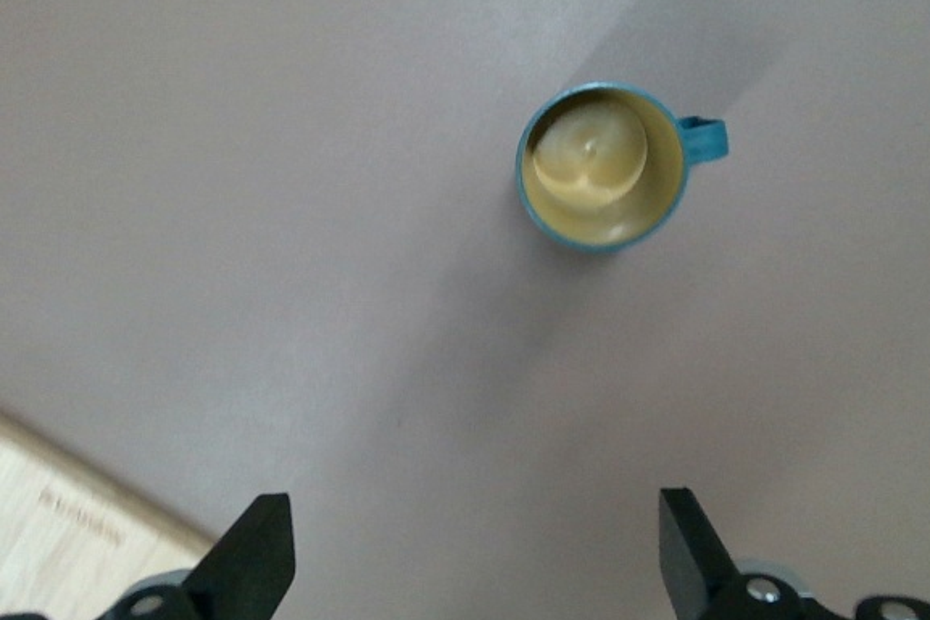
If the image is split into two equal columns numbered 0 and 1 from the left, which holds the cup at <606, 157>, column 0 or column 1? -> column 1
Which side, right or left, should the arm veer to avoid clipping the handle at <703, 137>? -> left
